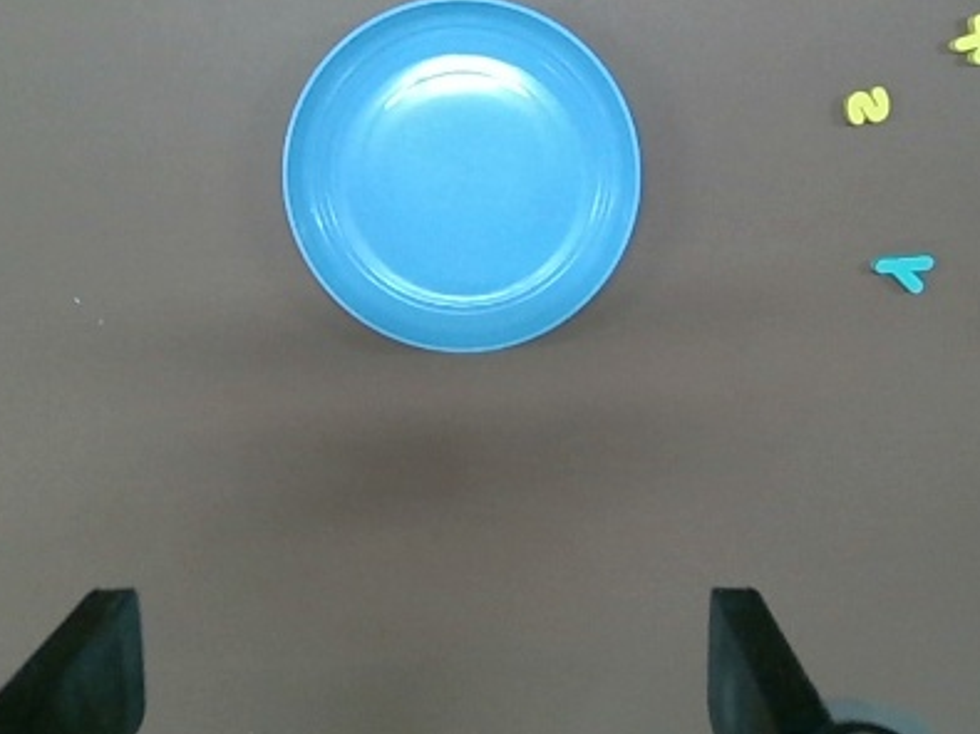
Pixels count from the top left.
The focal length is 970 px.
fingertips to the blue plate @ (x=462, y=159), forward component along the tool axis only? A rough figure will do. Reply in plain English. Roughly 15 in.
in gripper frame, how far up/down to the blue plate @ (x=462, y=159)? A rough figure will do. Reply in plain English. Shift 3 in up.
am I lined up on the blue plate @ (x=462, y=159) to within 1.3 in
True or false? false
